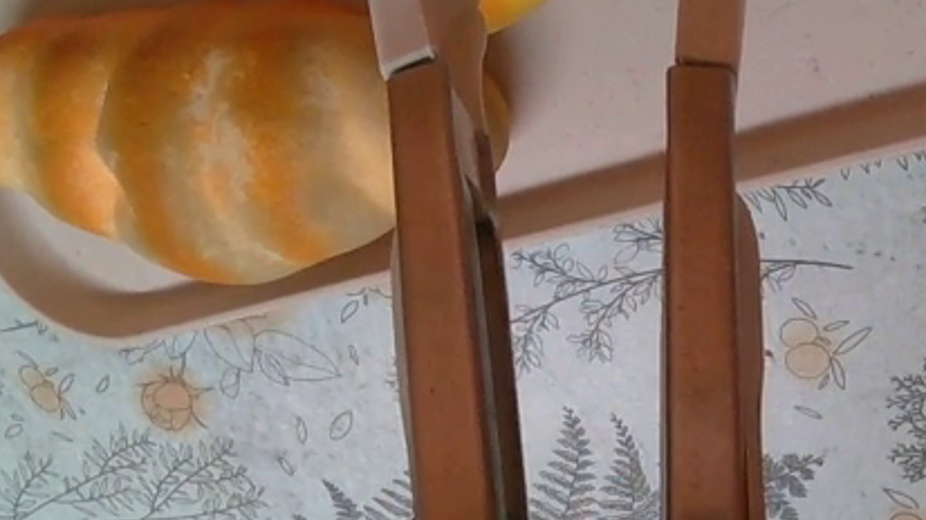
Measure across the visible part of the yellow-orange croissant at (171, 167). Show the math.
Real size: about 5.4 cm
Endpoints: (162, 10), (177, 270)
Apparent size = sqrt((177 - 162)^2 + (270 - 10)^2) = 260 px
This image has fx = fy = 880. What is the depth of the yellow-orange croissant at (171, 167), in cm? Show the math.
Depth = focal length * real size / apparent size = 880 * 5.4 / 260 = 18.3 cm
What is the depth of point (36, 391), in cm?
26.5
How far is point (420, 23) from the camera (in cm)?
9.1
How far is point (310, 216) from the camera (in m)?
0.176
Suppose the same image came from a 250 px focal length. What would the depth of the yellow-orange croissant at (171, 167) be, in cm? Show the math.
Depth = focal length * real size / apparent size = 250 * 5.4 / 260 = 5.2 cm
